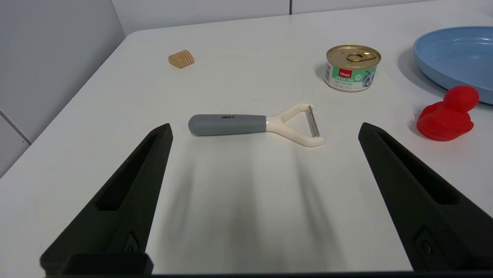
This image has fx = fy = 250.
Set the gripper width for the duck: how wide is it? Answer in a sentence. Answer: Side to side, the width of the duck is about 1.4 in.
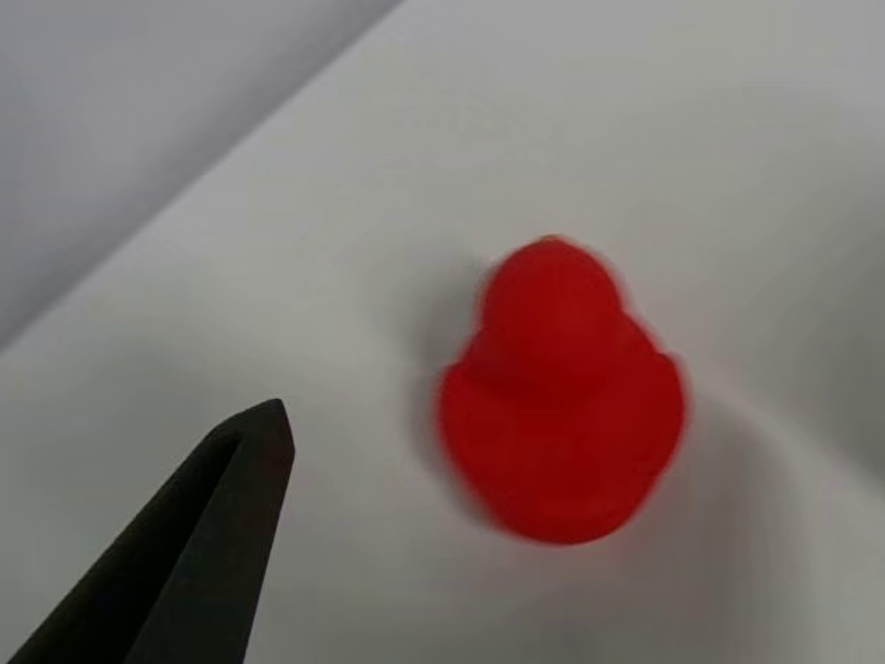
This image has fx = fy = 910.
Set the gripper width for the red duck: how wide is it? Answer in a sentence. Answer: Side to side, the width of the red duck is about 1.8 in.
